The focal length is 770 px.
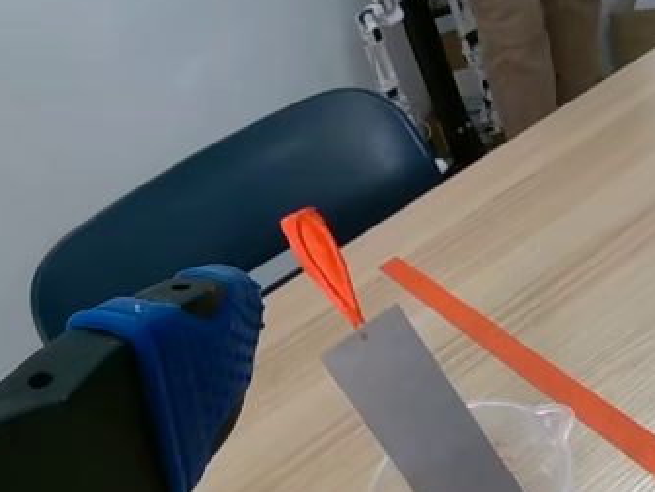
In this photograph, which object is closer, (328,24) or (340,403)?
(340,403)

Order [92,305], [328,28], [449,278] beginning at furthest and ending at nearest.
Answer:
[328,28], [92,305], [449,278]

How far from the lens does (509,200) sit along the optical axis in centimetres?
65.1

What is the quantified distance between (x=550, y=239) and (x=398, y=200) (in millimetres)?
265

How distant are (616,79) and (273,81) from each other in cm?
98.5

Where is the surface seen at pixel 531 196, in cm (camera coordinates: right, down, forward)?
(17.4, -4.3, 64.3)

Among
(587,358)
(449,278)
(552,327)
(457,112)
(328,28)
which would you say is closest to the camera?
(587,358)

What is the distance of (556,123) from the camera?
2.380 feet

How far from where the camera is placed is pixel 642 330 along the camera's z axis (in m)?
0.460

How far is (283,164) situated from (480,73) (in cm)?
143.7

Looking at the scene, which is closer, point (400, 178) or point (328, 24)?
point (400, 178)

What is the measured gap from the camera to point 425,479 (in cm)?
34.7

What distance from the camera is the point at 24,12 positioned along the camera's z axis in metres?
1.174

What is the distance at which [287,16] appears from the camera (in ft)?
5.406

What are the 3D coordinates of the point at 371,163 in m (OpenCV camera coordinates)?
(0.048, -0.087, 0.820)

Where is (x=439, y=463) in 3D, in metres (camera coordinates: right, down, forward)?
(0.052, 0.102, 0.348)

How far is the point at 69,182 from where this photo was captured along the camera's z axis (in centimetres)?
122.2

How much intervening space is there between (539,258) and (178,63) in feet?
3.308

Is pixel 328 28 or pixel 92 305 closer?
pixel 92 305

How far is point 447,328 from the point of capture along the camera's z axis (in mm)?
542

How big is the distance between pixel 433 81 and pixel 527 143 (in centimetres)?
140.4

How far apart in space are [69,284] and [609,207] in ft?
1.641

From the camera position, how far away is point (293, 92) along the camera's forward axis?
67.72 inches
